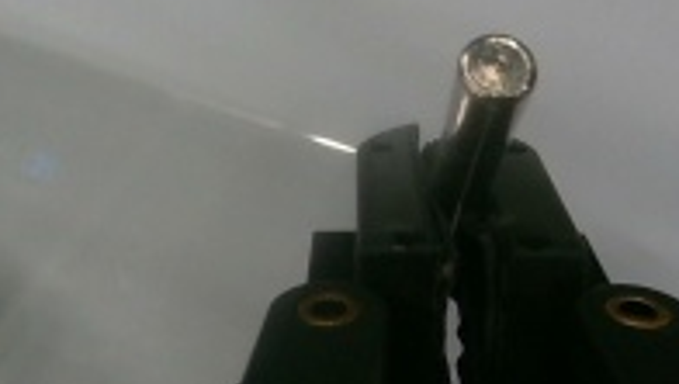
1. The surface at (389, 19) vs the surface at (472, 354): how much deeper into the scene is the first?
The surface at (389, 19) is 110 mm farther back.
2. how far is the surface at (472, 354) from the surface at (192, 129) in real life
I get 117 mm.
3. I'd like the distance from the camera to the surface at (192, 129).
Its depth is about 185 mm.
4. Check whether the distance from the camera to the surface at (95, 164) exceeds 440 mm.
No
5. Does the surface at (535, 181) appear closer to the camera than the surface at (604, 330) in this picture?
No
